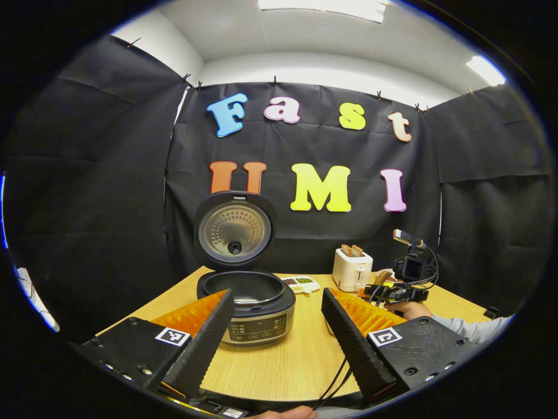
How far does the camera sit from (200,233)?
0.423 meters

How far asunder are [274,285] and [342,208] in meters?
0.639

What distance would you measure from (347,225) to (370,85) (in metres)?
1.210

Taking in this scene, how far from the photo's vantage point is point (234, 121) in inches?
37.03

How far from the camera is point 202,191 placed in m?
0.915

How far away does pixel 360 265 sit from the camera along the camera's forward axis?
58.2 centimetres

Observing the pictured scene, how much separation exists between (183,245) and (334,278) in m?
0.784

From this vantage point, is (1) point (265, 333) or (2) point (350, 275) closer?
(1) point (265, 333)

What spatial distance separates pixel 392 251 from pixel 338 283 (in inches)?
18.60

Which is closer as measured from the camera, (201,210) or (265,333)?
(265,333)

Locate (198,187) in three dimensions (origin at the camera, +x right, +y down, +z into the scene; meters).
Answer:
(-0.427, -0.134, 0.915)

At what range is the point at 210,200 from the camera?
0.404 metres

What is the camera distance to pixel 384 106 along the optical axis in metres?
0.940

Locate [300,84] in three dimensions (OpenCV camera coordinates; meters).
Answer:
(0.131, -0.938, 0.956)

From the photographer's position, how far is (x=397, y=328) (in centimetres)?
6.1

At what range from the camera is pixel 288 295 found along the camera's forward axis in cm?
35.1

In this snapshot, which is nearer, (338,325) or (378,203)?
(338,325)

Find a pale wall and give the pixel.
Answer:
[320, 70]

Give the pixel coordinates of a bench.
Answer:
[292, 361]
